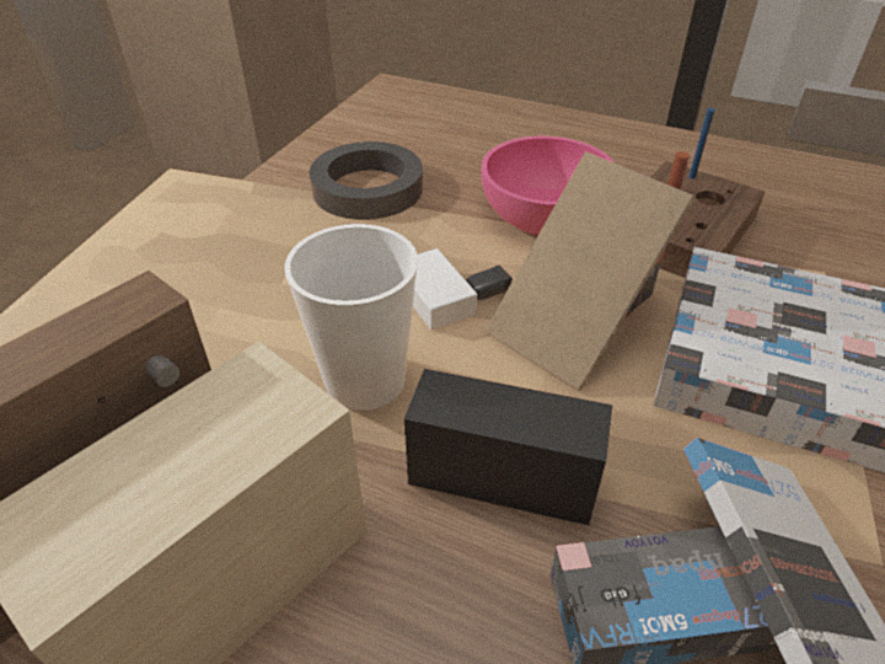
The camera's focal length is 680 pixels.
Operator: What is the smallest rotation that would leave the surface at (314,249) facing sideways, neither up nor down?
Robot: About 7°
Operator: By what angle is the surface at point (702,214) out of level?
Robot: About 0°
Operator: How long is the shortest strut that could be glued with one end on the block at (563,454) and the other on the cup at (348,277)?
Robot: About 3 cm
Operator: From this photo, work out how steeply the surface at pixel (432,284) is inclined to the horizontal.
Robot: About 0°
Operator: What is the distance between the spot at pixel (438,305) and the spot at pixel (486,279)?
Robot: About 6 cm
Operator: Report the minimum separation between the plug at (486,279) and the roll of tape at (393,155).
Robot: About 13 cm
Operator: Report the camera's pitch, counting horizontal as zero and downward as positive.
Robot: About 43°
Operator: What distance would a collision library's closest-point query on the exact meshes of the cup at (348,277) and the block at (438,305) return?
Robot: About 4 cm
